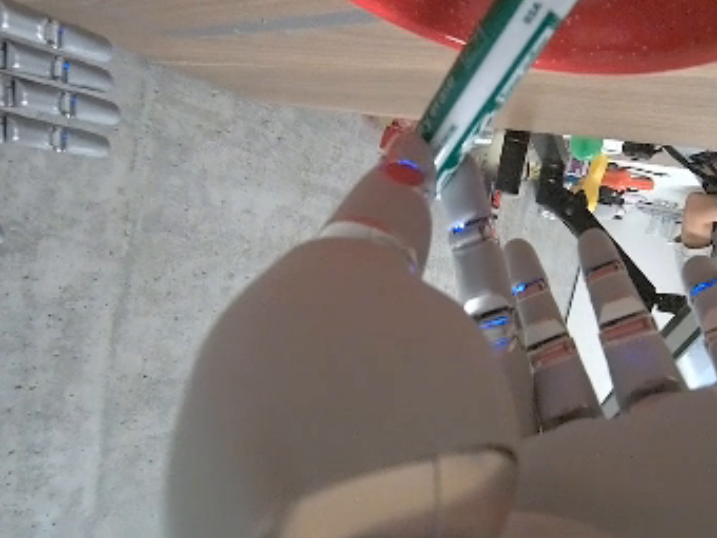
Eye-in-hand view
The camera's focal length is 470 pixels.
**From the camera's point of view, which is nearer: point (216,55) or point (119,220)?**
point (216,55)

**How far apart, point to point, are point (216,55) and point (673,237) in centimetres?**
191.8 cm

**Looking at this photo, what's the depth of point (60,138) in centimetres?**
36.1 cm

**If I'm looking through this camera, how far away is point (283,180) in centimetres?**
104.2 cm

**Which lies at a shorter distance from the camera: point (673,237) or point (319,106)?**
point (319,106)

